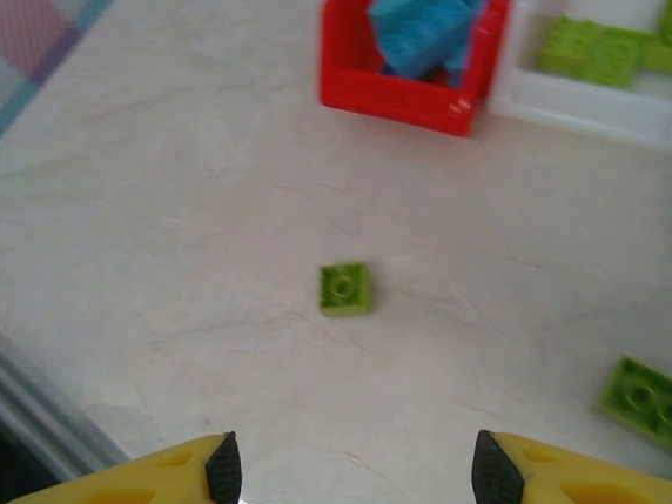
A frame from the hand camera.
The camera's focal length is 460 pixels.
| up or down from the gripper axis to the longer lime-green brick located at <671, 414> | down |
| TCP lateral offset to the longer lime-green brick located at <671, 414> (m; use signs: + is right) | 0.16 |
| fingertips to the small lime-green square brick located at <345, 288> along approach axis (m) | 0.21 |
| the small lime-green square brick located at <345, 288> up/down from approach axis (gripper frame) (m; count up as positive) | -0.07 |
